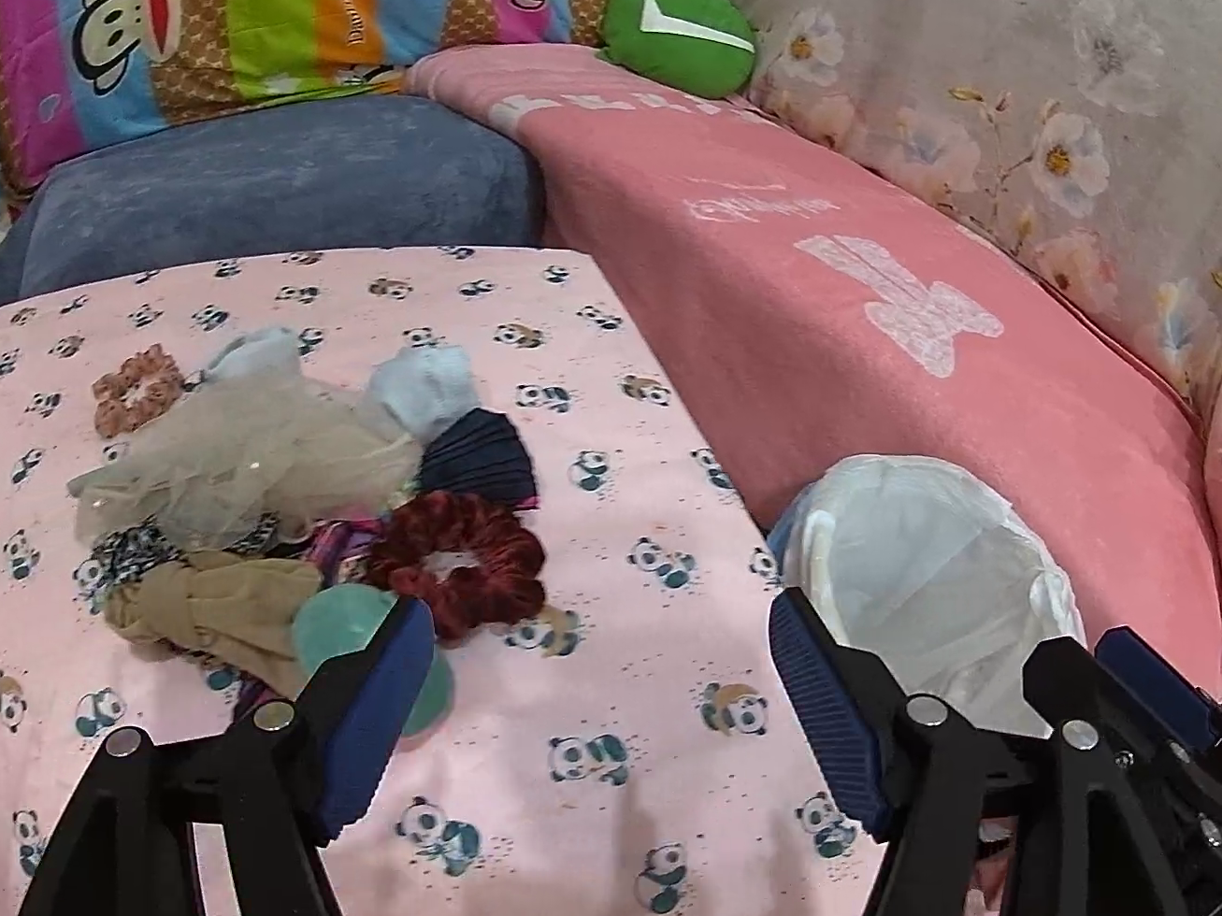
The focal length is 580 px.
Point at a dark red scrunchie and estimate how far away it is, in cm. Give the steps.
Position in the image: (499, 589)
Edge pixels: (393, 513), (530, 615)
Apparent span = sqrt((530 - 393)**2 + (615 - 513)**2) = 171 px
Actual span ~ 7.9 cm
Distance from the camera = focal length * actual span / apparent span = 580 * 7.9 / 171 = 26.8 cm
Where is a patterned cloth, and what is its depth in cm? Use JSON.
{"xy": [587, 864], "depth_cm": 19.3}
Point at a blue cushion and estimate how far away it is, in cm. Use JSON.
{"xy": [385, 167], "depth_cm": 65.1}
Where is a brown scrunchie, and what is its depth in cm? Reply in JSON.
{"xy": [151, 370], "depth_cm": 30.4}
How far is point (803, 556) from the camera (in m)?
0.319
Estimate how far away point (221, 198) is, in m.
0.510
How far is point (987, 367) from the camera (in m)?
0.499
